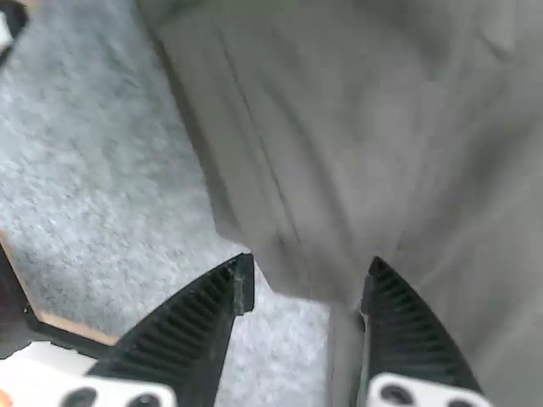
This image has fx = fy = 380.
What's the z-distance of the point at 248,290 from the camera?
Approx. 13 cm

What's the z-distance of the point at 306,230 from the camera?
Approx. 16 cm

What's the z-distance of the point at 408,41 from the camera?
Approx. 13 cm

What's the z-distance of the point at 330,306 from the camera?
Approx. 19 cm

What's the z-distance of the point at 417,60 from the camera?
Approx. 14 cm

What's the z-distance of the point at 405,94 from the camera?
Approx. 14 cm

